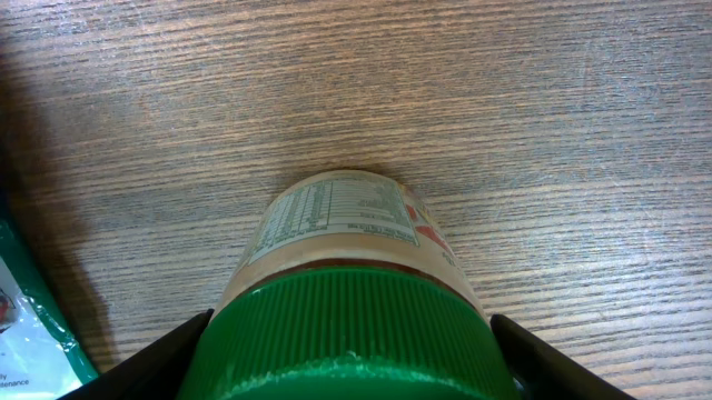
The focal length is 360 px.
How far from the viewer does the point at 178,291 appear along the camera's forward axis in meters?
0.14

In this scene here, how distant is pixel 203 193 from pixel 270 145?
3.1 centimetres

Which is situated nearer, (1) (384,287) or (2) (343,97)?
(1) (384,287)

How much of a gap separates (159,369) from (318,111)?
0.08 meters

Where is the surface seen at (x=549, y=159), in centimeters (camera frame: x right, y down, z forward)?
(6.8, -1.4, 12.3)

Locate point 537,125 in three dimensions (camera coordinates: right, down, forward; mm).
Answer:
(61, -25, 119)

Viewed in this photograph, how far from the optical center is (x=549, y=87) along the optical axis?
0.11 meters

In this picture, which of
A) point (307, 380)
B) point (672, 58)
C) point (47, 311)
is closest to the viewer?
point (307, 380)

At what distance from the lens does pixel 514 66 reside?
0.11 m

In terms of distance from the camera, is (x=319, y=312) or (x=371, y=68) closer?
(x=319, y=312)

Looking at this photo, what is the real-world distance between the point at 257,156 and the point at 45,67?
0.07 m

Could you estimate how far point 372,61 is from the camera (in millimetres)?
111

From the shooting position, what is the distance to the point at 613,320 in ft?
0.49

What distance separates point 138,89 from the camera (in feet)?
0.37

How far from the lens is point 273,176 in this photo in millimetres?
124

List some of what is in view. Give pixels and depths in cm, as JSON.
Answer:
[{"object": "nutrition label", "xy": [334, 217], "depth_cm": 8.7}, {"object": "ribbed green lid", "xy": [350, 333], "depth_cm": 5.5}]

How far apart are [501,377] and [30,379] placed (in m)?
0.18

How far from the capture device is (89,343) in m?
0.15
